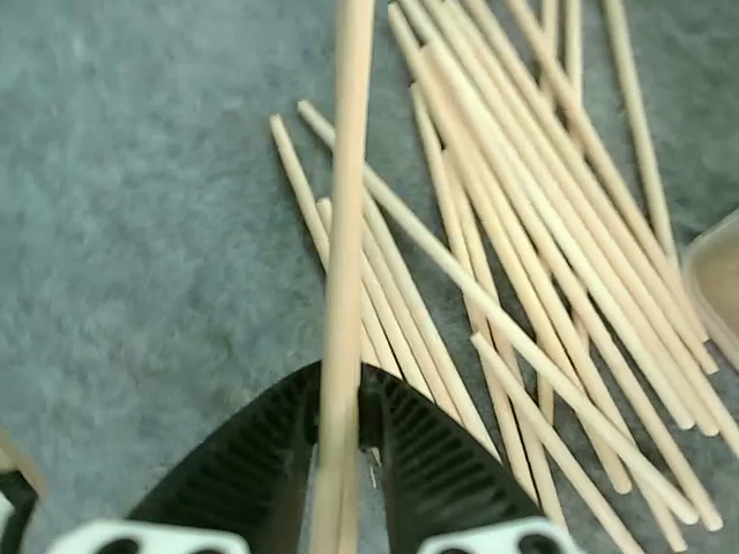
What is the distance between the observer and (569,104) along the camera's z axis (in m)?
0.192

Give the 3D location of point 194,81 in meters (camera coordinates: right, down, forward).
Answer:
(-0.071, -0.074, 0.198)

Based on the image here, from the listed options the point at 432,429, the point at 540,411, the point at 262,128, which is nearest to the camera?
the point at 432,429

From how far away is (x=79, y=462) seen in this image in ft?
0.576

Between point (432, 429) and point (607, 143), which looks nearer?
point (432, 429)

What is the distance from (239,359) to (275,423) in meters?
0.082

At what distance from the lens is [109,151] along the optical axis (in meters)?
0.193

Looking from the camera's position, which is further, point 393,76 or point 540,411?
point 393,76

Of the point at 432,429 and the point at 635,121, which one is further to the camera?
the point at 635,121

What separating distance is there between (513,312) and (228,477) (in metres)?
0.124

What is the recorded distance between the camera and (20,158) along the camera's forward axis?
19.3 centimetres

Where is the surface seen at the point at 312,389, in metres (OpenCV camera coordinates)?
(-0.016, 0.025, 0.117)

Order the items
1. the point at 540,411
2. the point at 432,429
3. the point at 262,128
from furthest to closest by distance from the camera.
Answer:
the point at 262,128, the point at 540,411, the point at 432,429

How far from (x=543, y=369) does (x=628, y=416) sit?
0.112 feet

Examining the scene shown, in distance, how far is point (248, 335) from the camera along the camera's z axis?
18.2cm

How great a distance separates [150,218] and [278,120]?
0.193ft

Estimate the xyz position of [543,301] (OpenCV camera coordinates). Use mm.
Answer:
(56, 8, 181)

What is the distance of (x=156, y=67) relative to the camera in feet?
0.651

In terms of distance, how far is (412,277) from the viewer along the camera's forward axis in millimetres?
187

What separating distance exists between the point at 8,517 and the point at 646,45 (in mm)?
284

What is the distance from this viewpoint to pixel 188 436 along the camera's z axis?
0.581 feet

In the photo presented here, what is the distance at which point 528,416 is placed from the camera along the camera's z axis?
17.4 cm

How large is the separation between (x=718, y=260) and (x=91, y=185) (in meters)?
0.219
